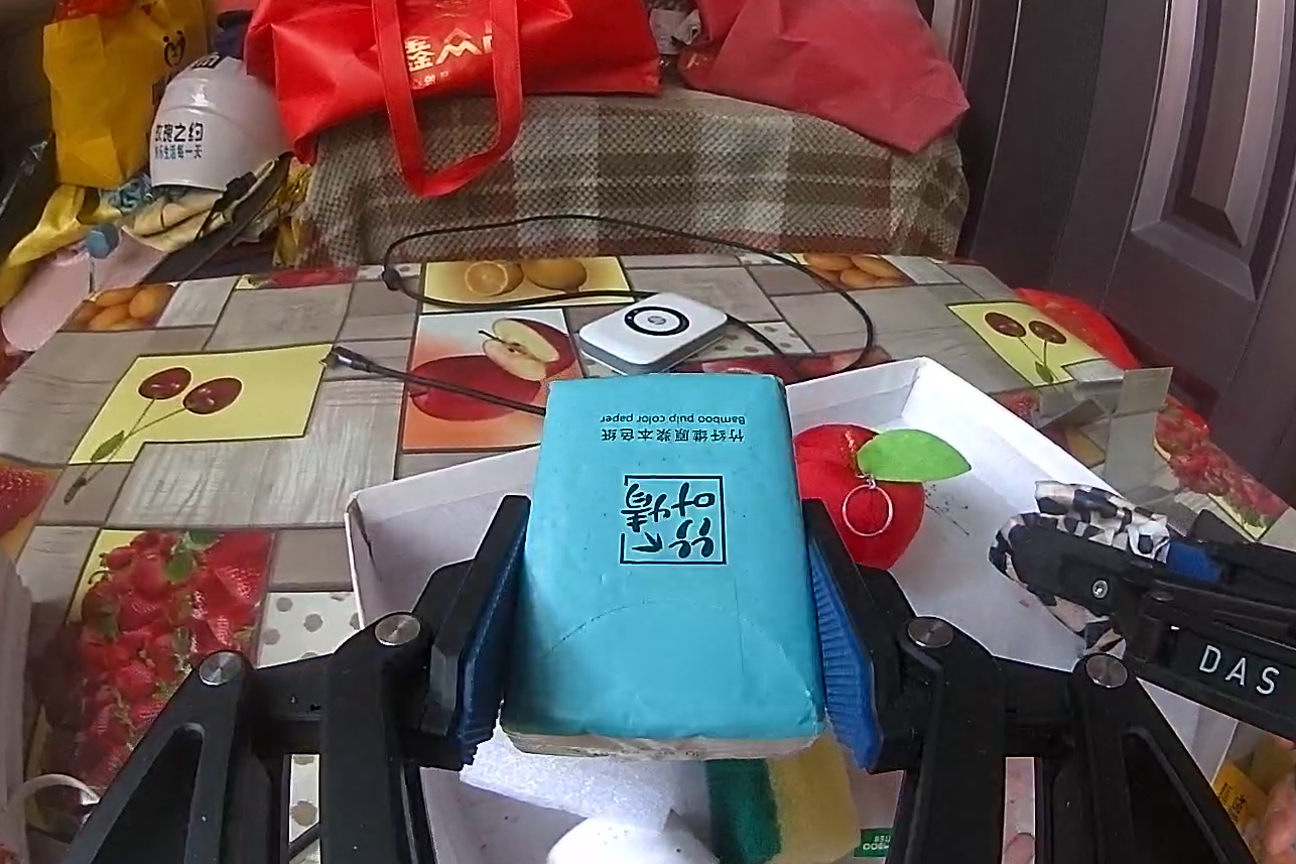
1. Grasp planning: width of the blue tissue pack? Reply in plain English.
0.05 meters or so.
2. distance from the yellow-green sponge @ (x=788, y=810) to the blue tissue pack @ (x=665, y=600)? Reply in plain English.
It comes to 0.08 meters.
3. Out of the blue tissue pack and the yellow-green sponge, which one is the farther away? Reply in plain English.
That's the yellow-green sponge.
